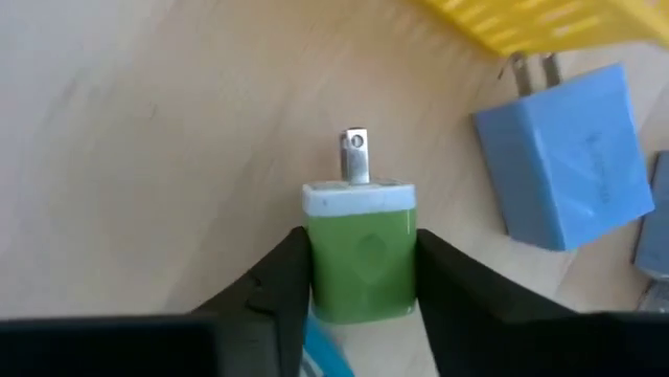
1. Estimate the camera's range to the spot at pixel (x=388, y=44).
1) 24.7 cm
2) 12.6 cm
2
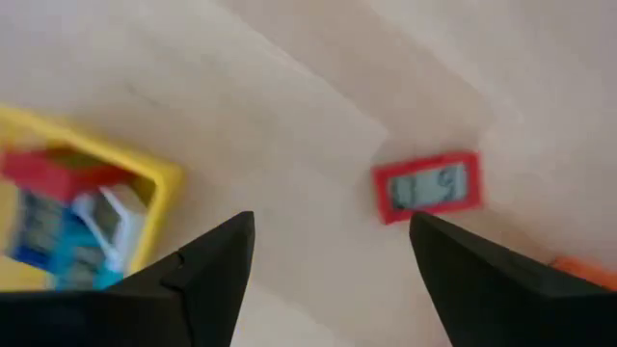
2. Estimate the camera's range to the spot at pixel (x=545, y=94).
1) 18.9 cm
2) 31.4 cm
1
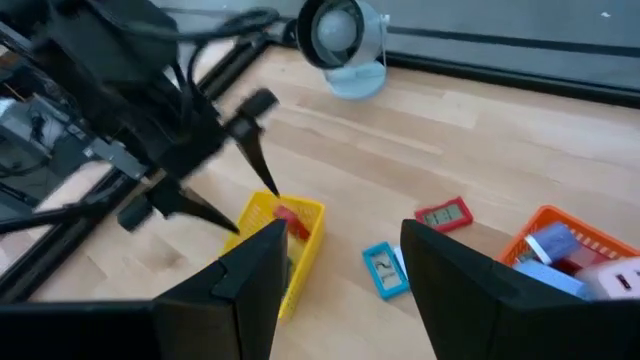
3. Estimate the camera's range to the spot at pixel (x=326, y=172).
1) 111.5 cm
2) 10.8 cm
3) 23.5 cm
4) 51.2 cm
4
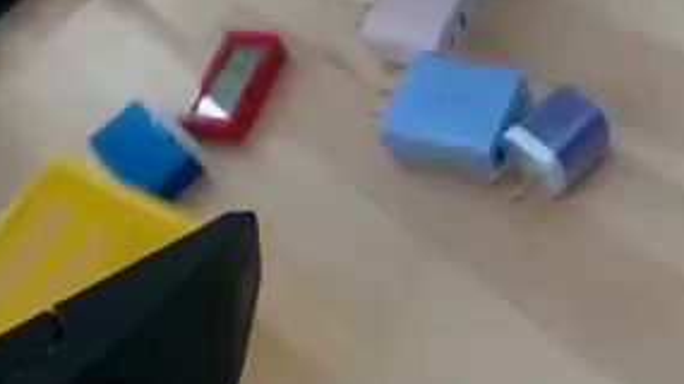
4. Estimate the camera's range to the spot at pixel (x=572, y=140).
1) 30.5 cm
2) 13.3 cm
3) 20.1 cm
1
